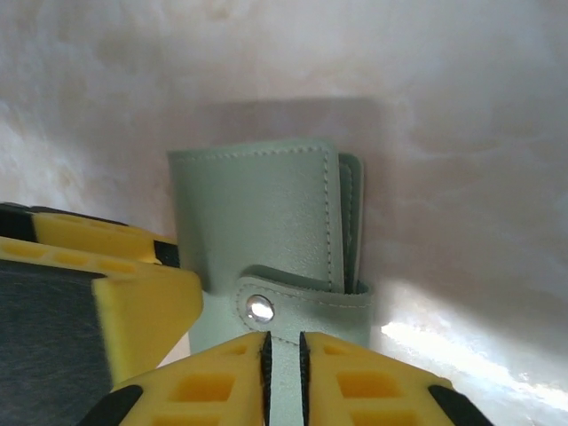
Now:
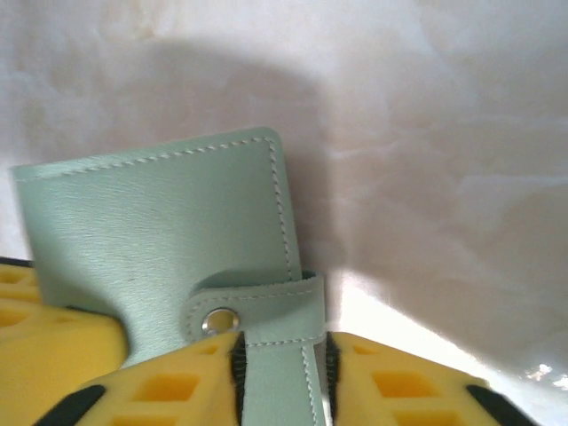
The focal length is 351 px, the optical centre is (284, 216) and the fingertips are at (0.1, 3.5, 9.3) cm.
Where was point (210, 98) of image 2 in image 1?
[286, 87]
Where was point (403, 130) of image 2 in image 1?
[504, 136]
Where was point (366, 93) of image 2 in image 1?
[466, 97]
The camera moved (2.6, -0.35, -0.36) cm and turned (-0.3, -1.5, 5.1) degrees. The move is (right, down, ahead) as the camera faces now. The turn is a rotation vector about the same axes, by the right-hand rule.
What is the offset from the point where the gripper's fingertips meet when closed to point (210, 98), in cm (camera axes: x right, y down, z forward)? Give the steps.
Same point in image 1: (286, 87)
Lens distortion: small
Without the rotation = (286, 87) rotated by (0.3, 1.5, -5.1) degrees = (284, 85)
Disparity in x = 284 - 210 = 74 px
Pixels from centre = 284 - 284 = 0 px
Depth = (focal length * move right - pixels from centre * move ahead) / disparity = (351 * 2.6 - 0 * (-0.36)) / 74 = (912.6 - 0) / 74 = 912.6 / 74 = 12.3 cm
Right of the camera = (x - centre x) * depth / focal length = (210 - 284) * 12.3 / 351 = -2.6 cm
Down from the camera = (y - centre y) * depth / focal length = (98 - 216) * 12.3 / 351 = -4.1 cm
Offset = (right, down, depth) - fingertips = (-2.6, -4.1, 12.3) - (0.1, 3.5, 9.3) = (-2.7, -7.6, 3.0) cm
Between the fingers? no
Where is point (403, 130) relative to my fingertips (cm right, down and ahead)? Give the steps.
Same point in image 1: (504, 136)
Lens distortion: small
Without the rotation = (504, 136) rotated by (0.3, 1.5, -5.1) degrees = (509, 113)
Disparity in x = 509 - 403 = 106 px
Pixels from centre = 509 - 284 = 225 px
Depth = (focal length * move right - pixels from centre * move ahead) / disparity = (351 * 2.6 - 225 * (-0.36)) / 106 = (912.6 - (-81)) / 106 = 993.6 / 106 = 9.4 cm
Right of the camera = (x - centre x) * depth / focal length = (403 - 284) * 9.4 / 351 = 3.2 cm
Down from the camera = (y - centre y) * depth / focal length = (130 - 216) * 9.4 / 351 = -2.3 cm
Offset = (right, down, depth) - fingertips = (3.2, -2.3, 9.4) - (0.1, 3.5, 9.3) = (3.1, -5.8, 0.1) cm
Between the fingers? no
